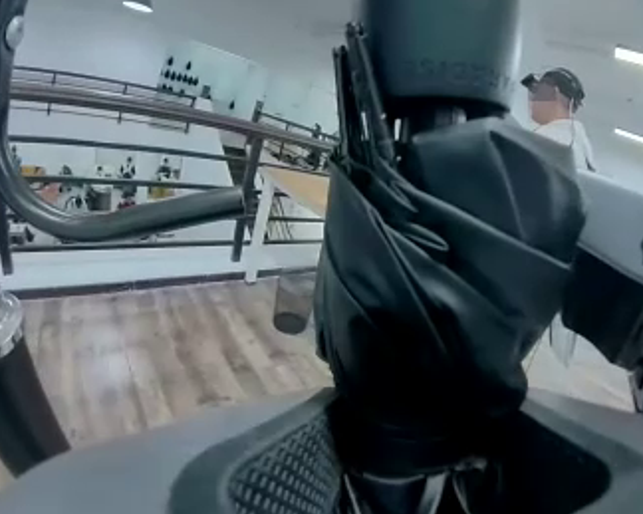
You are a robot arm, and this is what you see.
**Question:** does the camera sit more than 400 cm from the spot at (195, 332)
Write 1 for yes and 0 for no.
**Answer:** 0

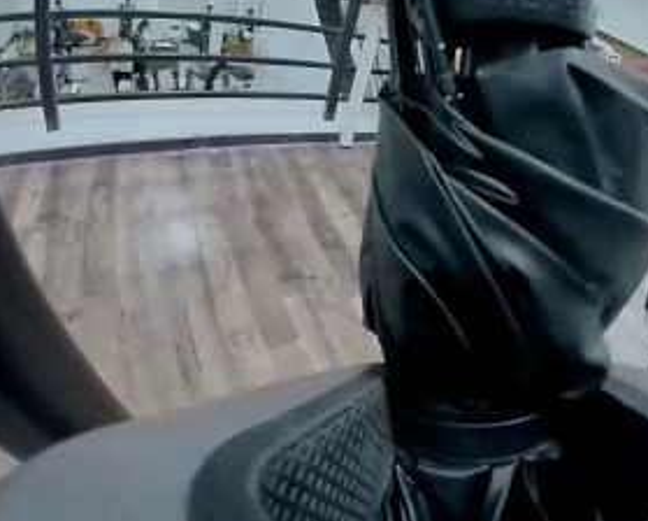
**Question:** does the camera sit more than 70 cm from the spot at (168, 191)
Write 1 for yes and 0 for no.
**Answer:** 1

